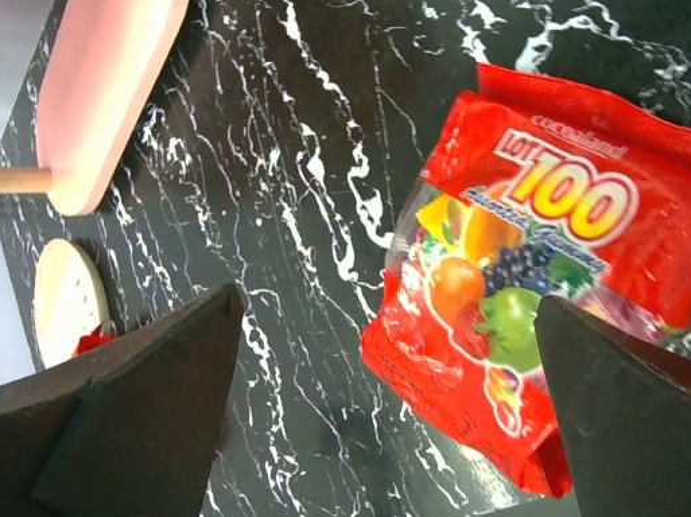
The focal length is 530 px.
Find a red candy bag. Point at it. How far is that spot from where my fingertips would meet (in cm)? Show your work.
Where the fingertips would meet: pixel (382, 309), depth ≈ 14.9 cm
Red candy bag: pixel (555, 190), depth ≈ 22.2 cm
Forward = object depth - fingertip depth = 22.2 - 14.9 = 7.3 cm
Right of the fingertips ≈ 7.2 cm
Down from the fingertips ≈ -4.0 cm
Straight-line distance = sqrt(forward^2 + right^2 + down^2) = sqrt(7.3^2 + 7.2^2 + (-4.0)^2) = 11.0 cm
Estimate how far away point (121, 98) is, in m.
0.509
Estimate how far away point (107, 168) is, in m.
0.554
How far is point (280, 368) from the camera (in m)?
0.427
